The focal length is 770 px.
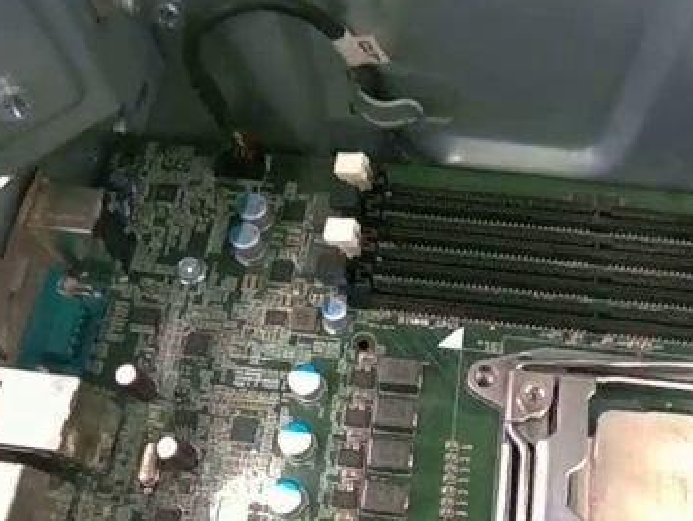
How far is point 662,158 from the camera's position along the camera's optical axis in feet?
0.678

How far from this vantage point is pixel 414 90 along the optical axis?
204 mm

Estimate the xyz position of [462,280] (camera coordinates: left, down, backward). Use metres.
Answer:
(-0.032, 0.006, -0.207)

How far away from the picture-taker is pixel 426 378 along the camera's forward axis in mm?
197

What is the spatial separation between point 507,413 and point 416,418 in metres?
0.023

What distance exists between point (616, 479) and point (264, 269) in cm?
10.6

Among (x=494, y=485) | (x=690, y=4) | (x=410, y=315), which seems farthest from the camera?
(x=410, y=315)

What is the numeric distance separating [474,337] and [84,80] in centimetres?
11.0

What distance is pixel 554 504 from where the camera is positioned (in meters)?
0.174

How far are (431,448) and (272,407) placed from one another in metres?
0.041

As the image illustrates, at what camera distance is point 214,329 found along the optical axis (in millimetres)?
207

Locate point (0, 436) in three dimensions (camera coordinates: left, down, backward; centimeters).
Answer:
(7.3, 3.7, -16.9)

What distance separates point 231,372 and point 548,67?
0.362ft

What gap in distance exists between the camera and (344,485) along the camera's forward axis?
18.6cm

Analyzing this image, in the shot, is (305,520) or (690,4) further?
(305,520)

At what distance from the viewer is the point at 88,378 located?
0.665ft

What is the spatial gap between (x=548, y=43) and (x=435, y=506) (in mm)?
113

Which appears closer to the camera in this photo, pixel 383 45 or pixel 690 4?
pixel 690 4

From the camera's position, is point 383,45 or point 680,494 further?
point 383,45

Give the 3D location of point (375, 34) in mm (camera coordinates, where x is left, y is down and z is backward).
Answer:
(-7, -54, -187)

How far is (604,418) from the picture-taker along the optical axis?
0.181 meters

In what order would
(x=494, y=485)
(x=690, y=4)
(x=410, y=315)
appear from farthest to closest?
(x=410, y=315) > (x=494, y=485) > (x=690, y=4)

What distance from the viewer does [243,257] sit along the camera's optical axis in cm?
21.5
